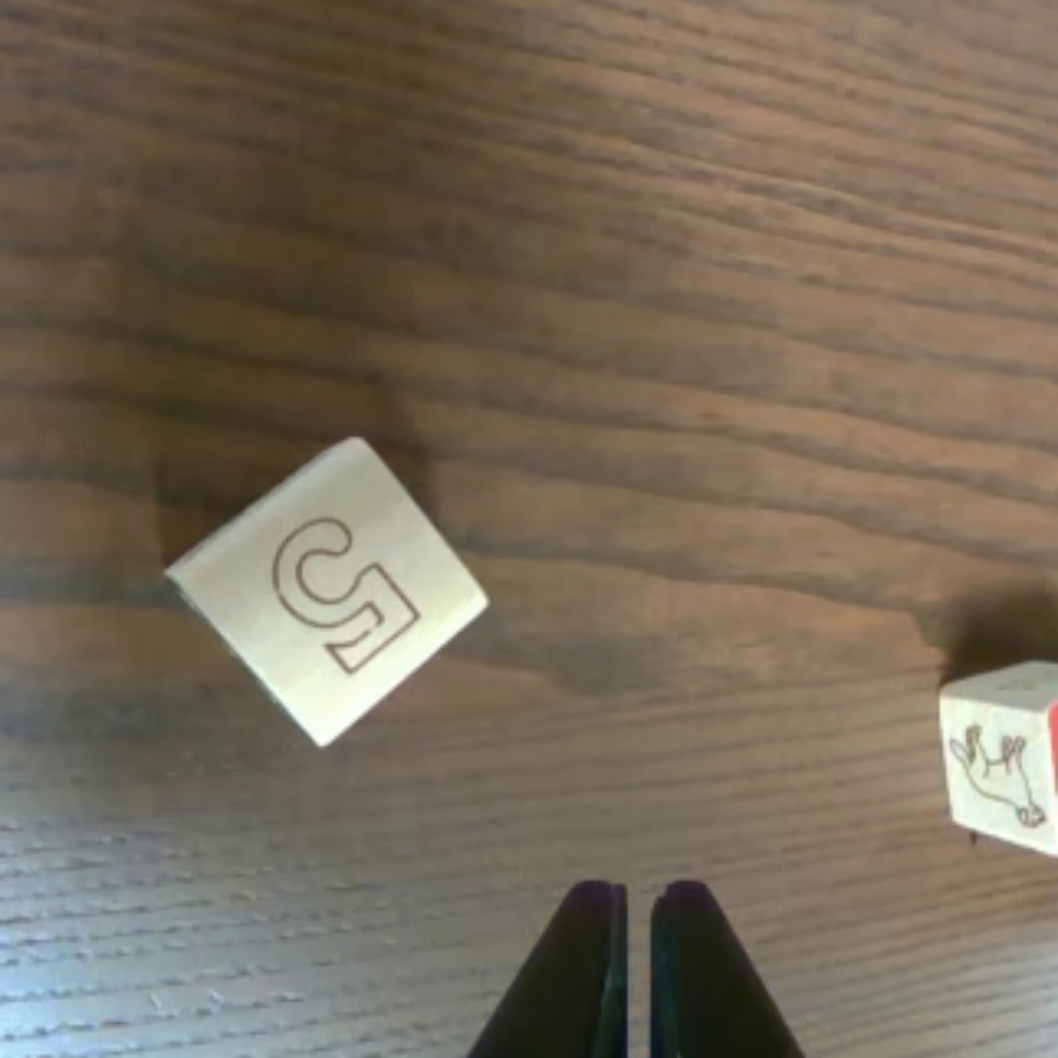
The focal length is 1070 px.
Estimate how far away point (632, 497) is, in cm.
19.3
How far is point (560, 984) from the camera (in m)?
0.072
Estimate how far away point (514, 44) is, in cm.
18.2
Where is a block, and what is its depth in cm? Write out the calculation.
Location: (330, 583)
Edges: (243, 661), (420, 513)
Span in the image = √((420 − 243)² + (661 − 513)²) = 231 px
Real span ≈ 3.0 cm
Depth = focal length × real span / span in the image = 1070 × 3.0 / 231 = 13.9 cm
